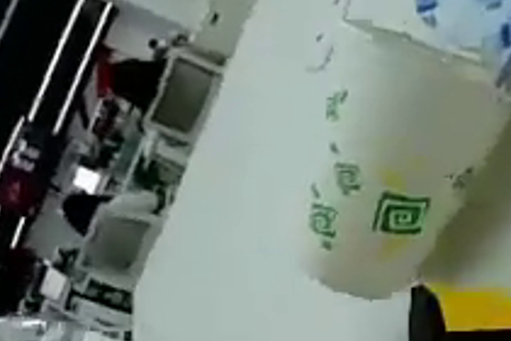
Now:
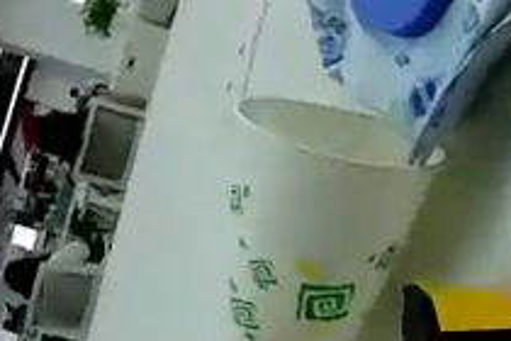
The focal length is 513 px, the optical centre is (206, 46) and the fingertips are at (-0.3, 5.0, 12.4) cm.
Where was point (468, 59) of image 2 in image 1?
out of view
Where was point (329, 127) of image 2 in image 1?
[422, 56]
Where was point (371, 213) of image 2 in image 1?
[455, 130]
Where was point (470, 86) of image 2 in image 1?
out of view
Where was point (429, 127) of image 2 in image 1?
out of view
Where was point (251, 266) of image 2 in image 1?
[337, 170]
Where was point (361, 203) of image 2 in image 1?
[447, 120]
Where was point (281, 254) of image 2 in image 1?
[367, 160]
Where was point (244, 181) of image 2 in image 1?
[343, 88]
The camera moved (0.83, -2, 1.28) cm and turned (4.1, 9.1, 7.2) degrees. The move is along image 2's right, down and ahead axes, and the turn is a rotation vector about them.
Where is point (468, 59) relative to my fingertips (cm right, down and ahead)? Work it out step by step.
Match in image 1: out of view, so can't triangulate
Depth ≈ 13.0 cm
Right of the camera ≈ 7.3 cm
Down from the camera ≈ 0.4 cm
From the fingertips = (right, down, depth) - fingertips = (7.3, 0.4, 13.0) - (-0.3, 5.0, 12.4) = (7.6, -4.6, 0.6) cm
Would the fingertips close on that exact spot? no
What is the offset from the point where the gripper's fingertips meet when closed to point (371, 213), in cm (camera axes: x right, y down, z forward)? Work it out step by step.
Match in image 1: (455, 130)
Lens distortion: too large to triangulate
Depth ≈ 13.0 cm
Right of the camera ≈ 4.5 cm
Down from the camera ≈ 4.5 cm
From the fingertips = (right, down, depth) - fingertips = (4.5, 4.5, 13.0) - (-0.3, 5.0, 12.4) = (4.8, -0.5, 0.6) cm
Would the fingertips close on that exact spot? maybe
